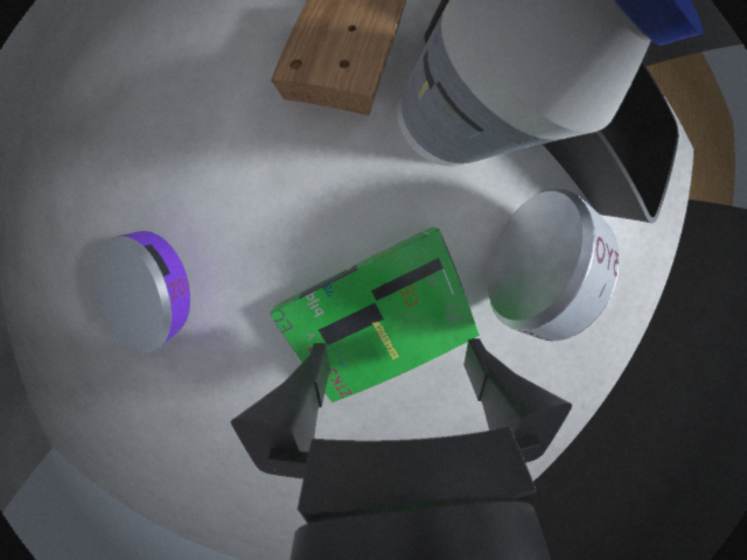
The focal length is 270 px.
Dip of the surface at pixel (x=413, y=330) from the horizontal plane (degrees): 0
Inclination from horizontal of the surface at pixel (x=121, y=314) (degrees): 0
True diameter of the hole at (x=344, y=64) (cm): 0.6
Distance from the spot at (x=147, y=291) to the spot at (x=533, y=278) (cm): 22.4
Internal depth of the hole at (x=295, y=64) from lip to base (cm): 0.4
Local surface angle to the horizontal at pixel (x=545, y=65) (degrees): 57
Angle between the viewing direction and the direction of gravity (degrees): 16
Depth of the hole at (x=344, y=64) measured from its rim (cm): 0.6
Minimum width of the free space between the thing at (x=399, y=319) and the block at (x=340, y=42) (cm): 8.1
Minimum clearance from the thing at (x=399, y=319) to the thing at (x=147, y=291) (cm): 6.4
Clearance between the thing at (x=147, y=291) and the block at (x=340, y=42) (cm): 12.4
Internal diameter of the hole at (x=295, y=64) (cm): 0.7
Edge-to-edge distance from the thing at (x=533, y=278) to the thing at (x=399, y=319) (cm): 1.4
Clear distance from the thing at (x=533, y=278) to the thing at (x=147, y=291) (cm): 19.9
